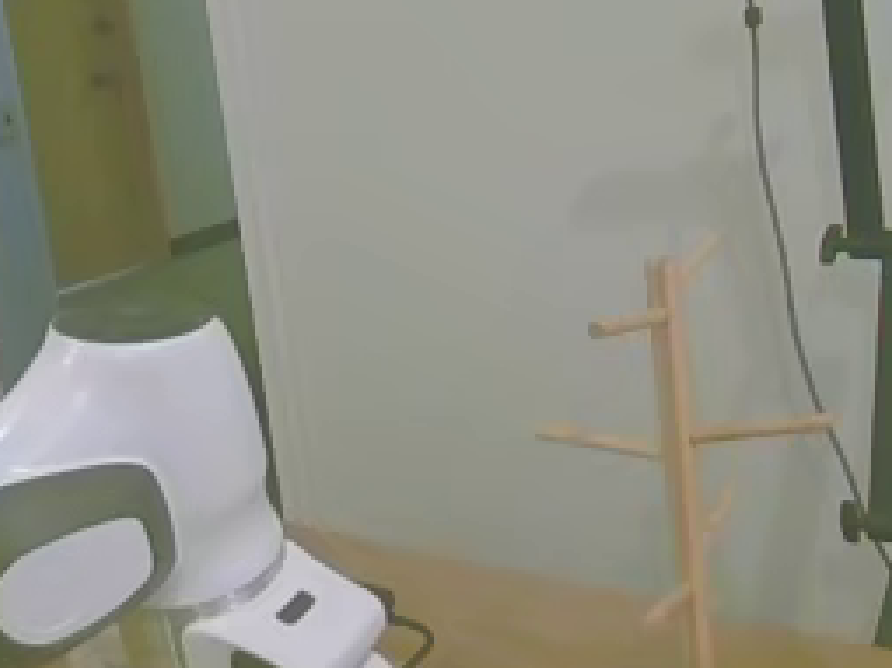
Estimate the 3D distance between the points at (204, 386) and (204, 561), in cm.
8.3
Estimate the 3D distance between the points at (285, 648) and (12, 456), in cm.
15.1
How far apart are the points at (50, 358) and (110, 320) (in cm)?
3.0
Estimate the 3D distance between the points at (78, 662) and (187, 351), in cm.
23.0
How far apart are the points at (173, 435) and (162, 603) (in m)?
0.085
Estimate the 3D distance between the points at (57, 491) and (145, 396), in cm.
5.4
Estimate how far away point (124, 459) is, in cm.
56.8
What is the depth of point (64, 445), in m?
0.559
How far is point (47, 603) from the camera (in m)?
0.548
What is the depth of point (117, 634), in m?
0.691
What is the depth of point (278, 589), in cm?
63.5
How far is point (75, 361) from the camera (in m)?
0.570
